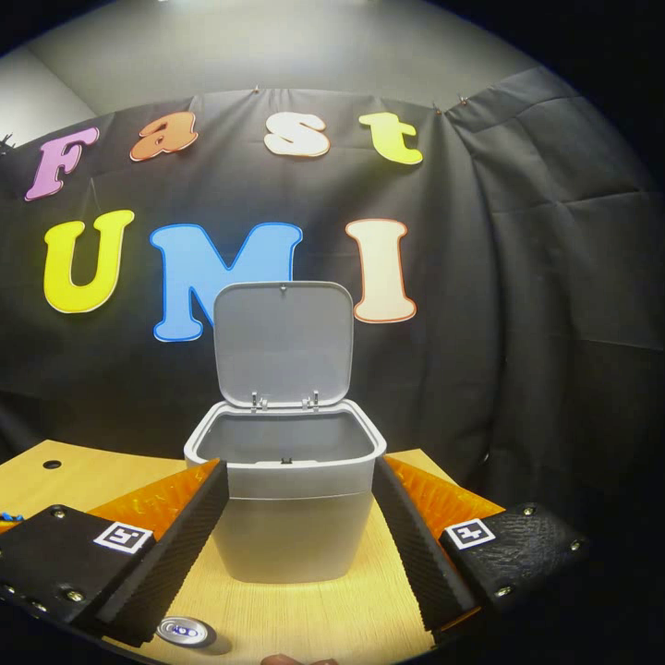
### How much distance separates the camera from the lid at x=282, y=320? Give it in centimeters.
40.0

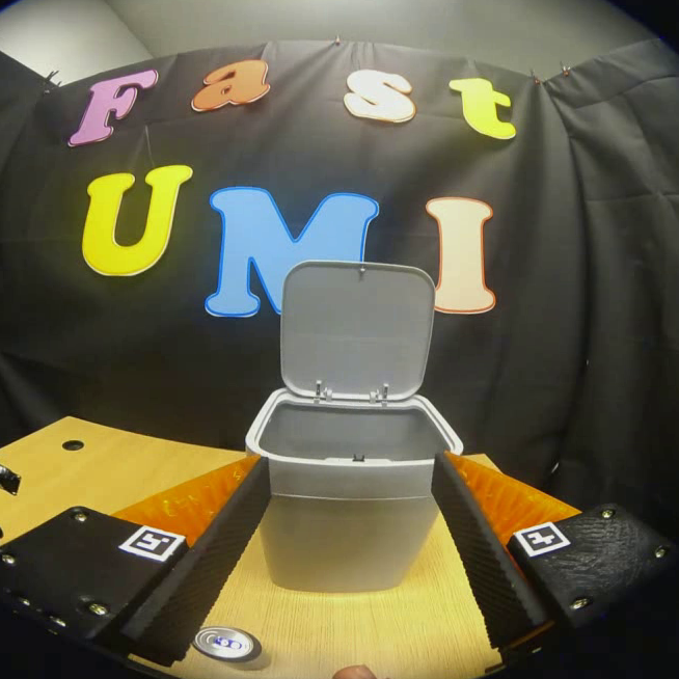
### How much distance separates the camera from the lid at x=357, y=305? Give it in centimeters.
41.4

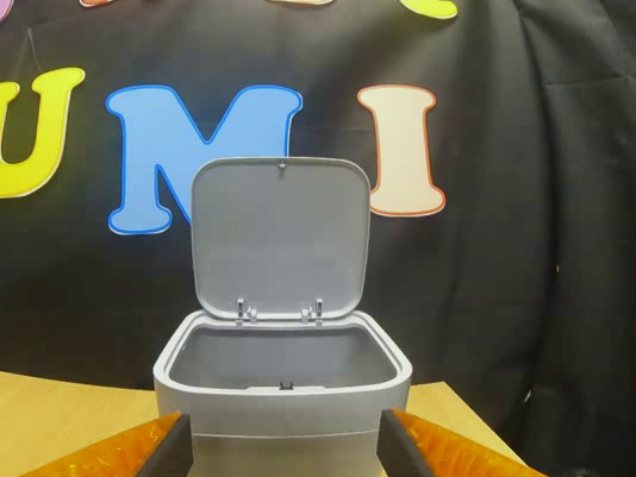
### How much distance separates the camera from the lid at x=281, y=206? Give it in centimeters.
40.1

